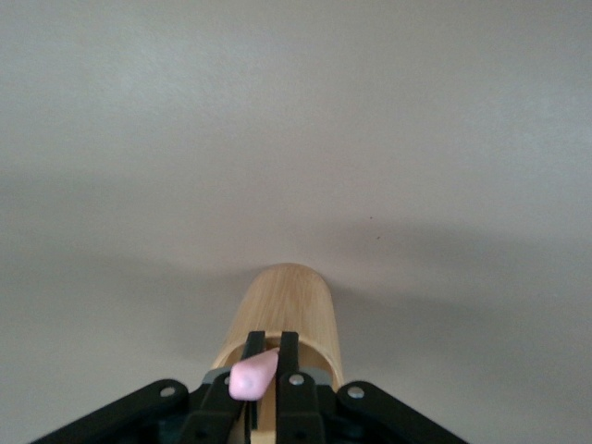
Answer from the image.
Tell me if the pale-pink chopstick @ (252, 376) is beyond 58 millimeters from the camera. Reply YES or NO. YES.
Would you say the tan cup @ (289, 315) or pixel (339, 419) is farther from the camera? The tan cup @ (289, 315).
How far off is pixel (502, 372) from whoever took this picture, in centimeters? About 33.7 centimeters.
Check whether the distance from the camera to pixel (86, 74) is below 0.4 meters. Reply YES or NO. YES.
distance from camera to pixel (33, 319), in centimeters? About 34.3 centimeters.
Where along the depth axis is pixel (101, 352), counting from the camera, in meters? About 0.348 meters.
